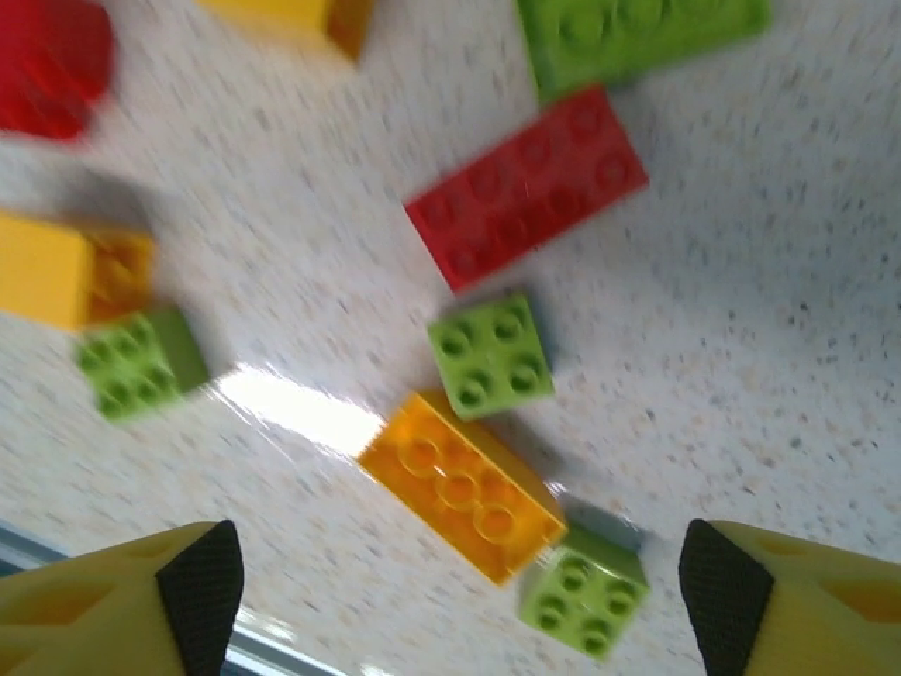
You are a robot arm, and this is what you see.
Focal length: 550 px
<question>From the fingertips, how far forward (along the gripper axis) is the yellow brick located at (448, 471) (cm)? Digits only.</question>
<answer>6.9</answer>
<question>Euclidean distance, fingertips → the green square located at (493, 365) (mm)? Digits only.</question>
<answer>78</answer>
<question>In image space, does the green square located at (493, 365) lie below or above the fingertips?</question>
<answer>above</answer>
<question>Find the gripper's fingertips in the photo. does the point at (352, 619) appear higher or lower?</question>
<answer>lower</answer>
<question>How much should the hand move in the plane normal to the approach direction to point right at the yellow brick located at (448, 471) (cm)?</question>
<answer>0.3 left / 4.0 down</answer>
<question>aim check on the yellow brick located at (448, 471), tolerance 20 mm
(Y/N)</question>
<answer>N</answer>
